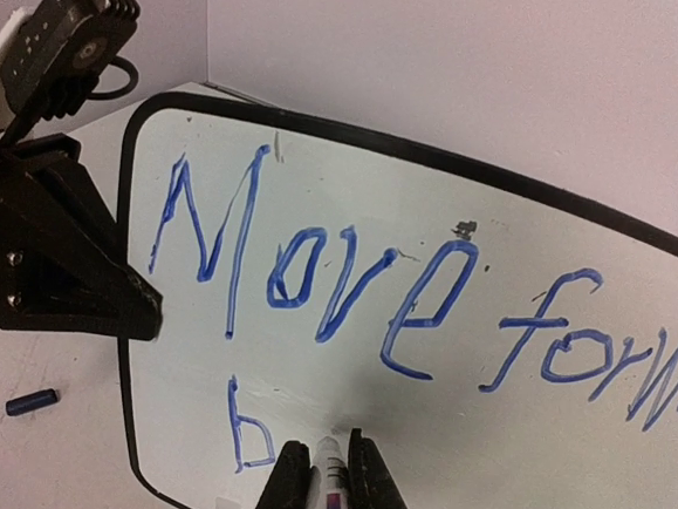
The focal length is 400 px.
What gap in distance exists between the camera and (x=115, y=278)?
13.5cm

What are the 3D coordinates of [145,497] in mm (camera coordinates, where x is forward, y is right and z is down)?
(204, -121, 154)

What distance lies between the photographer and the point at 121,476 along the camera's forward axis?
209 mm

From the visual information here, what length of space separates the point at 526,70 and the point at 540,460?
0.417 meters

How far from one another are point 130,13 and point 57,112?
4.6cm

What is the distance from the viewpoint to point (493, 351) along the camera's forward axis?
0.122m

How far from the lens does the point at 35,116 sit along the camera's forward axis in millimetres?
111

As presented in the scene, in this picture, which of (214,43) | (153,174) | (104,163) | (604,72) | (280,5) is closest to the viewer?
(153,174)

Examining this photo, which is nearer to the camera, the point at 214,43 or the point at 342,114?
the point at 342,114

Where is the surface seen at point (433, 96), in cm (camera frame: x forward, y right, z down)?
(48.7, 12.4, -20.4)

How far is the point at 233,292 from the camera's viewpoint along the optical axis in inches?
5.41

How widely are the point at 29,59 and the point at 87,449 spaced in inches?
9.54

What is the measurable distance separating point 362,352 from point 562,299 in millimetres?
68

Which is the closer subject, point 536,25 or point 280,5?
point 536,25

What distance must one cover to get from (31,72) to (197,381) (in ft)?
0.440

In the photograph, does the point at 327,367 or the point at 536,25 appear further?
the point at 536,25

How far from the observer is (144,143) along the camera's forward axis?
12.7 centimetres

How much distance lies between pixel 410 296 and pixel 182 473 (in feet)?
0.499

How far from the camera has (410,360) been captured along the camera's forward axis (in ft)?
0.426

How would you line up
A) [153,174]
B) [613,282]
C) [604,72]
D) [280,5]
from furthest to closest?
[280,5] → [604,72] → [153,174] → [613,282]

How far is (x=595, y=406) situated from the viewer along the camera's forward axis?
118 millimetres

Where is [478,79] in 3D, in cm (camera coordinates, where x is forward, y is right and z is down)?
(43.8, 17.0, -21.1)

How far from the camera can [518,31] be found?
0.377 meters
